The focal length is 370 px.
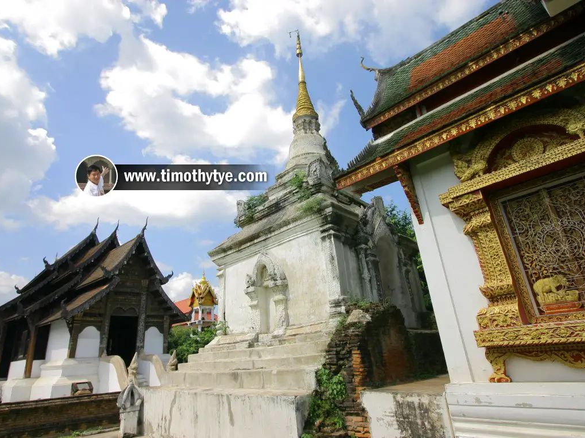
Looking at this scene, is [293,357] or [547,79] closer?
[547,79]

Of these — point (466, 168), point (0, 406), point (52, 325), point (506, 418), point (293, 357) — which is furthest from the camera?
point (52, 325)

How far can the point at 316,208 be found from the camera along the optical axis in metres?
8.55

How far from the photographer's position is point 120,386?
13.3m

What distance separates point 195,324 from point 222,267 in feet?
99.4

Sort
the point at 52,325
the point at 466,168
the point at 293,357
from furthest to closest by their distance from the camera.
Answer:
the point at 52,325
the point at 293,357
the point at 466,168

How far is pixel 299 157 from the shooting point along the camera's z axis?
11773 millimetres

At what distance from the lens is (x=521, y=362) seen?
13.4 ft

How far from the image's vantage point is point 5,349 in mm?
17042

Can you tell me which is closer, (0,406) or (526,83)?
(526,83)

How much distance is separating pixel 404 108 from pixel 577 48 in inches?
89.3

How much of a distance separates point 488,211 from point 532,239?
575mm

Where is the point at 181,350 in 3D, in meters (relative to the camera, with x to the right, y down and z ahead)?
(-5.37, 6.38, 17.63)

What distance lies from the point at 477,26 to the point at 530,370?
5.72 m

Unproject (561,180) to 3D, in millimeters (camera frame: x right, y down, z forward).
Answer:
(3118, -444, 4387)

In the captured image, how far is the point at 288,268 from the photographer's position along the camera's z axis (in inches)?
358

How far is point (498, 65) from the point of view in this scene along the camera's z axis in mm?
5477

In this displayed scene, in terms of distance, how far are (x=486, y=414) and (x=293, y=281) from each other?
17.3 ft

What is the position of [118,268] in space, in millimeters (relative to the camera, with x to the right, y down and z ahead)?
(-7732, 2178, 16064)

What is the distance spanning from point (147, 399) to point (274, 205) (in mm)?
6028

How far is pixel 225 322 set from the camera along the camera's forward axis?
10.4 metres

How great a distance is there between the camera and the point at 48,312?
15816mm

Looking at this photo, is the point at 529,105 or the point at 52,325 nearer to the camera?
the point at 529,105
